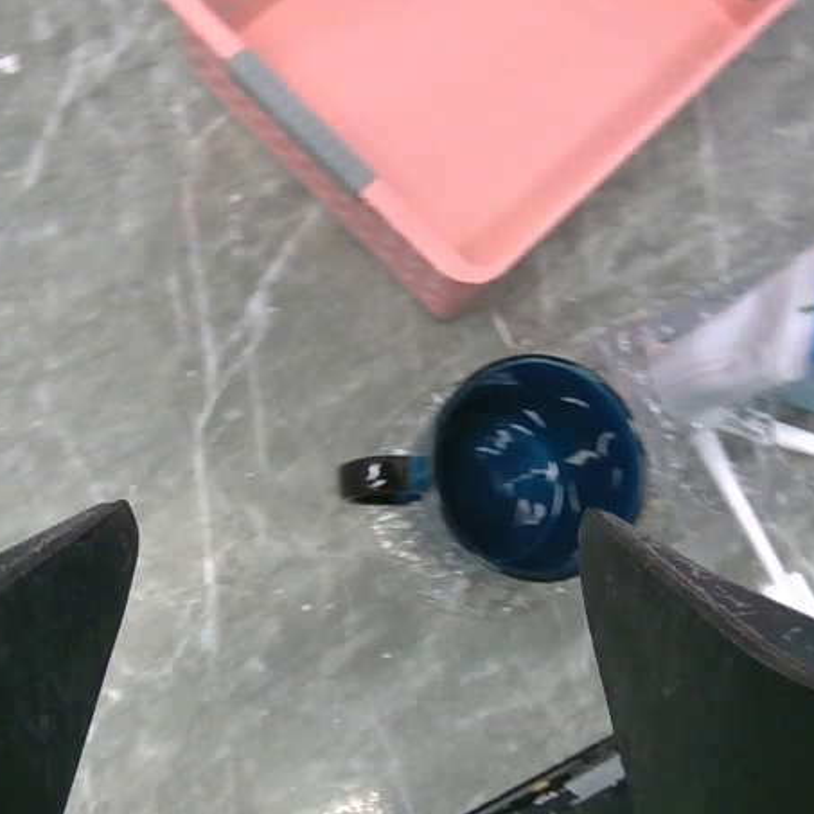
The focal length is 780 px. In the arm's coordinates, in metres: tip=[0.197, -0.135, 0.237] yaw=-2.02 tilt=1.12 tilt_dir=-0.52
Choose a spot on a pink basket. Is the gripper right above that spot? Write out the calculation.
Pink basket: at (448, 108)
Going straight down, the gripper lands at: (298, 575)
Offset right in the picture ~ 0.070 m
Offset up in the picture ~ 0.251 m
Picture right, in the arm's axes = (cos(yaw), sin(yaw)) = (cos(-2.02), sin(-2.02)) = (-0.434, -0.901)
Picture up, in the arm's axes = (-sin(yaw), cos(yaw)) = (0.901, -0.434)
Move = offset right * picture right + offset up * picture up = 0.070 * (-0.434, -0.901) + 0.251 * (0.901, -0.434) = (0.196, -0.172) m
Goal = tip + move = (0.197, -0.135) + (0.196, -0.172) = (0.393, -0.307) m
Length of the move = sqrt(0.196**2 + (-0.172)**2) = 0.261 m
Lined up (within 0.02 m)? 0.261 >= 0.02, so no
